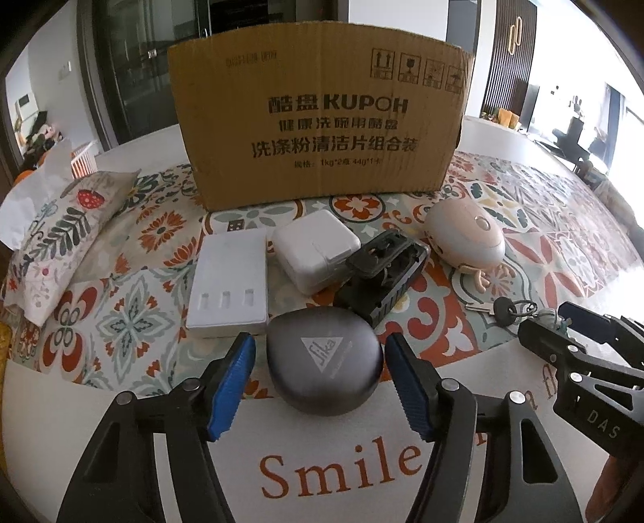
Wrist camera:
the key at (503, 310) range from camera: 13.6 cm.
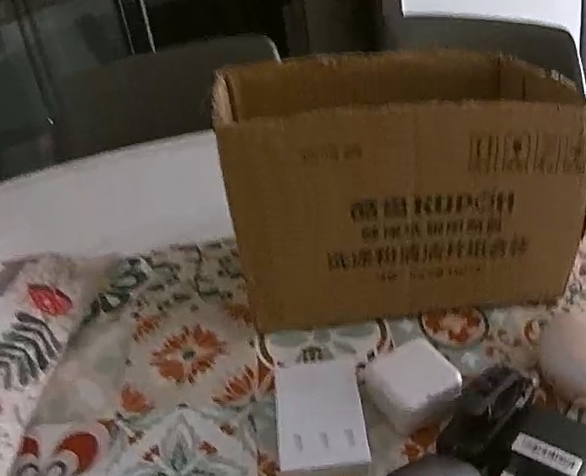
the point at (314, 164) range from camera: 28.1 cm.
